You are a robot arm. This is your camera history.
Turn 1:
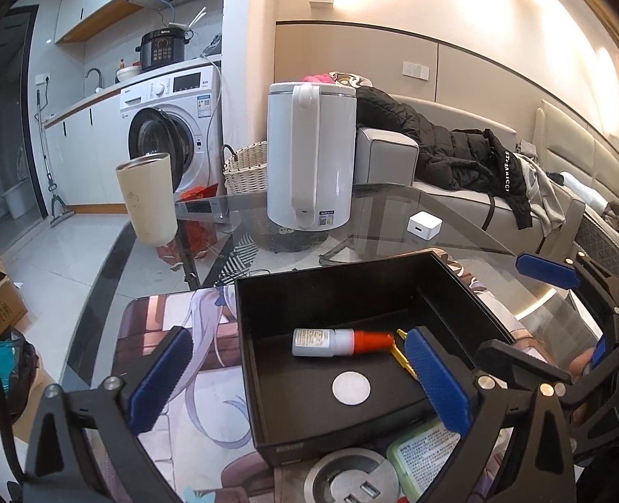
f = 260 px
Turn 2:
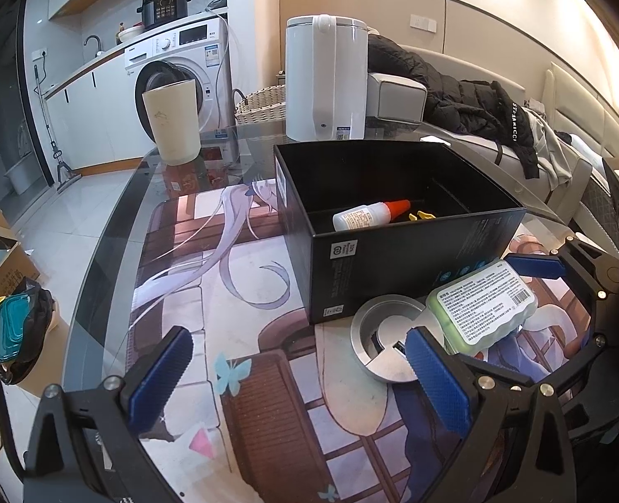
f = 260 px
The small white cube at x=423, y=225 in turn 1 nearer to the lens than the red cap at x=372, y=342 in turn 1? no
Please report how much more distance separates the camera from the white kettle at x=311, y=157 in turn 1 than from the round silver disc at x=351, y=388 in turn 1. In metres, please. 0.107 m
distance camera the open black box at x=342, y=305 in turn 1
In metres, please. 0.217 m
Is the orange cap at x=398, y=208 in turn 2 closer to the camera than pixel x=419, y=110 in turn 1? yes
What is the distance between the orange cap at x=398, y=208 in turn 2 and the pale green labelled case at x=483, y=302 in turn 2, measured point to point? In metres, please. 0.118 m
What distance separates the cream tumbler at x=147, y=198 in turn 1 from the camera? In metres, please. 0.289 m
